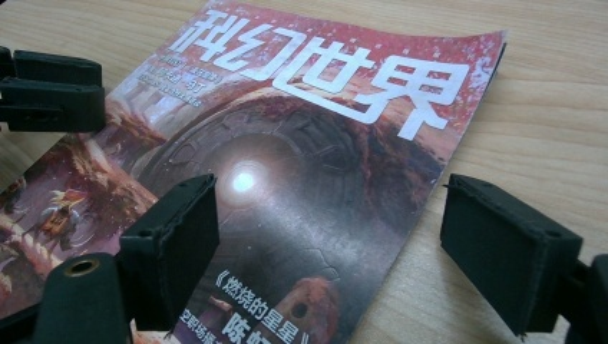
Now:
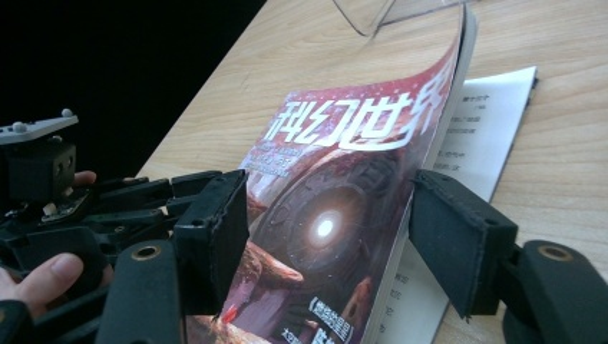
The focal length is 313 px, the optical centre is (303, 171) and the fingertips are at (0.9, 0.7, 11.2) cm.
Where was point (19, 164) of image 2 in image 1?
out of view
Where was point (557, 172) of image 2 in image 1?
[499, 180]
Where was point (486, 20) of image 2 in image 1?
out of view
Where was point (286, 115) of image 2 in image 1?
[205, 25]
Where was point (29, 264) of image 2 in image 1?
out of view
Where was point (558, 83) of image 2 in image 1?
[515, 87]
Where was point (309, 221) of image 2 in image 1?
[221, 168]
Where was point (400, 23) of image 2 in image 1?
out of view
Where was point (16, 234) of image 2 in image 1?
out of view
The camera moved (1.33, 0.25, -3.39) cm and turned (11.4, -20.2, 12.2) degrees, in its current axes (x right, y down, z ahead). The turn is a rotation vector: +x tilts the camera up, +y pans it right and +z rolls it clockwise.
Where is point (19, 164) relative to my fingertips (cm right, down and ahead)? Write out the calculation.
In image 1: out of view, so can't triangulate
Estimated depth ≈ 18.1 cm
Right of the camera ≈ -16.6 cm
Down from the camera ≈ -0.4 cm
Offset = (right, down, depth) − fingertips = (-16.6, -0.4, 18.1) − (0.9, 0.7, 11.2) = (-17.5, -1.1, 6.9) cm
Would the fingertips close on that exact spot? no
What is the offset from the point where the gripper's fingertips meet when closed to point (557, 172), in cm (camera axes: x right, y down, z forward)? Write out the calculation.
In image 1: (499, 180)
Lens distortion: small
Corrected for the turn = (499, 180) rotated by (-11.4, 20.2, -12.2) degrees = (716, 185)
Shift in x = 716 − 557 = 159 px
Pixels from centre = 716 − 303 = 413 px
Depth = (focal length × move right − pixels from centre × move ahead) ÷ shift = (313 × 1.33 − 413 × (-3.39)) ÷ 159 = (416.29 − (-1400.07)) ÷ 159 = 1816.36 ÷ 159 = 11.4 cm
Right of the camera ≈ 9.4 cm
Down from the camera ≈ 0.0 cm
Offset = (right, down, depth) − fingertips = (9.4, 0.0, 11.4) − (0.9, 0.7, 11.2) = (8.5, -0.7, 0.2) cm
Would the fingertips close on that exact spot? no
